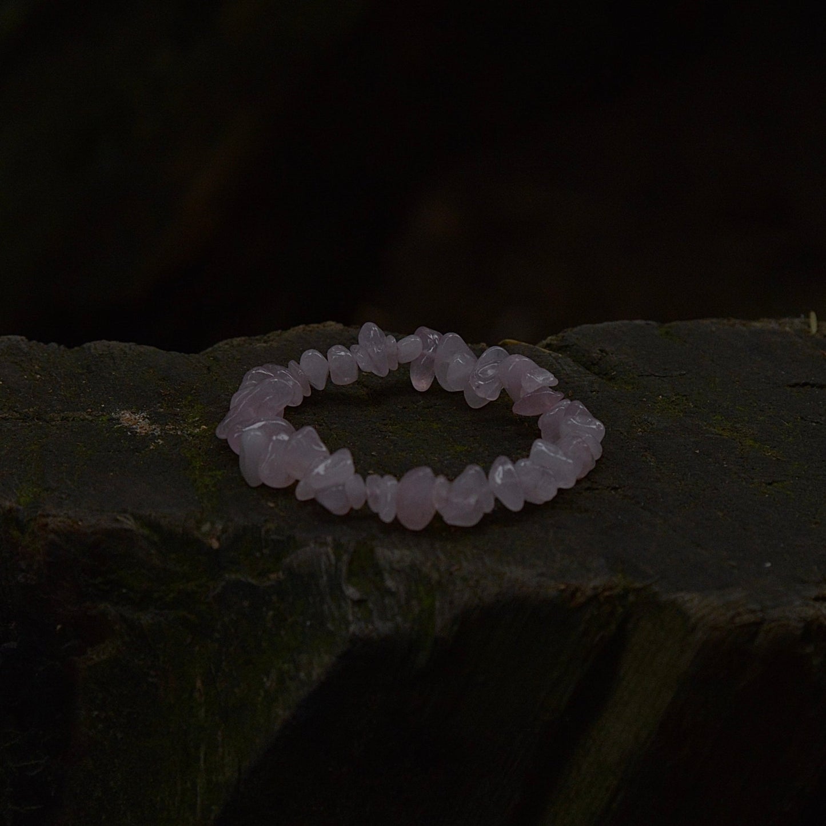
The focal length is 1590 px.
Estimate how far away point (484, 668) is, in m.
0.281
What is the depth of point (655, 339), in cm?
36.2
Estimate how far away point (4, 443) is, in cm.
30.8
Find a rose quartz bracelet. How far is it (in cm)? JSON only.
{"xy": [421, 484], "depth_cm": 28.6}
